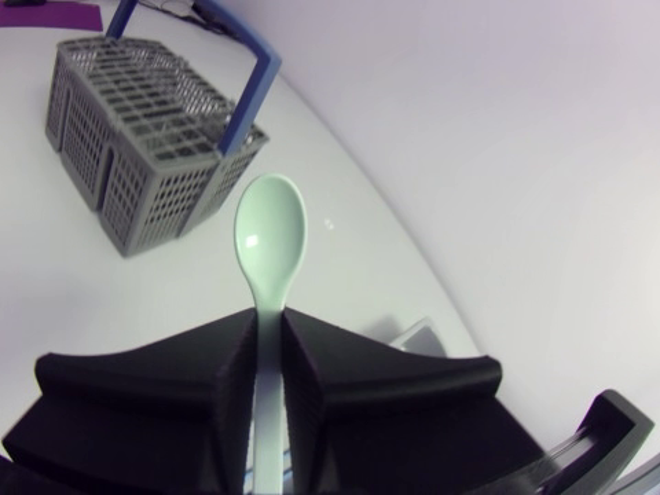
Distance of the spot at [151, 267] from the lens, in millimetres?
about 261 mm
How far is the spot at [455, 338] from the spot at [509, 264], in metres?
about 0.193 m
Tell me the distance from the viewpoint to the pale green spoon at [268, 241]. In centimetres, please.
about 10.4 cm
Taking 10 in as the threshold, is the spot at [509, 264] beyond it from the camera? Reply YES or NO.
YES
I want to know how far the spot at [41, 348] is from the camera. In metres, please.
about 0.150 m
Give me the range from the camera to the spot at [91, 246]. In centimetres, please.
about 22.4 cm
